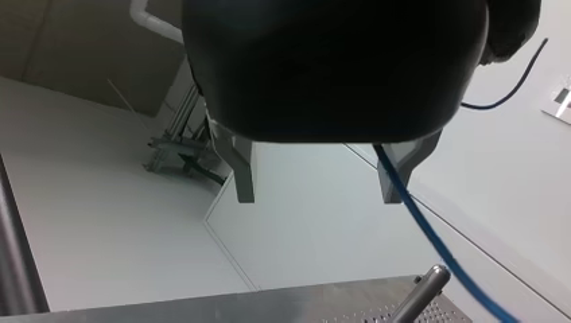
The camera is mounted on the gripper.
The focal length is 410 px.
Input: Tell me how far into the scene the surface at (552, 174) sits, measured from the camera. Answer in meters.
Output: about 1.221 meters
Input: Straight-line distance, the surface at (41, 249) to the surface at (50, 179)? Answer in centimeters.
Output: about 39.5 centimeters
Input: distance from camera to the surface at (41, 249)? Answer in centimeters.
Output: about 118.8 centimeters
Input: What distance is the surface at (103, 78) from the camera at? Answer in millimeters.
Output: about 2319 millimeters
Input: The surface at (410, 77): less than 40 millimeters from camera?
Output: no
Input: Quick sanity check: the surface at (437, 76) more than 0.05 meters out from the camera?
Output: yes
